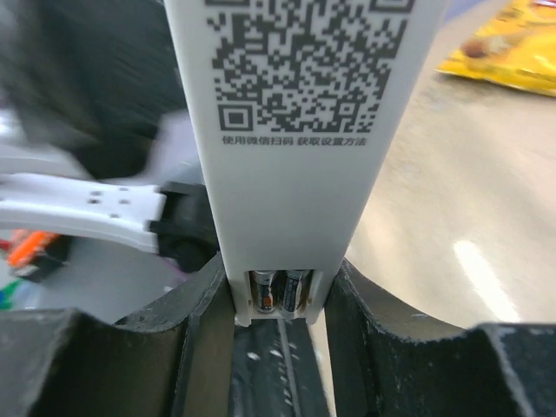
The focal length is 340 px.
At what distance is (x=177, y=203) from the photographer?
0.37 metres

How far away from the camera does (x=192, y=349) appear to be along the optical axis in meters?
0.07

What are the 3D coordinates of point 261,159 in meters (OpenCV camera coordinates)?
(-0.005, -0.011, 0.071)

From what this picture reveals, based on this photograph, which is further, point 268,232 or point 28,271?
point 28,271

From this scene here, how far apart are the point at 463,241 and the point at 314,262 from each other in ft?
1.00

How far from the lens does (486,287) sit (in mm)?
321

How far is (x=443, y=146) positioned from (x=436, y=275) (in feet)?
0.56

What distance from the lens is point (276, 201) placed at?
82 mm

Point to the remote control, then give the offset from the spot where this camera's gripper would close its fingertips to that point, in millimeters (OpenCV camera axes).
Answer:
[287,130], offset (2, -34, -84)

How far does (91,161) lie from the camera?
238mm

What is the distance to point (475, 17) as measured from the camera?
0.51 meters

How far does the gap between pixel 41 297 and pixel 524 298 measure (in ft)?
2.62

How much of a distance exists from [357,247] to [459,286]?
0.12 m

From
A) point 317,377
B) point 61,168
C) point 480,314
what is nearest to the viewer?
point 61,168

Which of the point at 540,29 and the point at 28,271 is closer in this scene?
the point at 540,29

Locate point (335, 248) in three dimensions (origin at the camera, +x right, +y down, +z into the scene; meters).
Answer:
(0.015, 0.010, 0.099)

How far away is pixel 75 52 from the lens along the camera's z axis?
116 mm

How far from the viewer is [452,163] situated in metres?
0.40
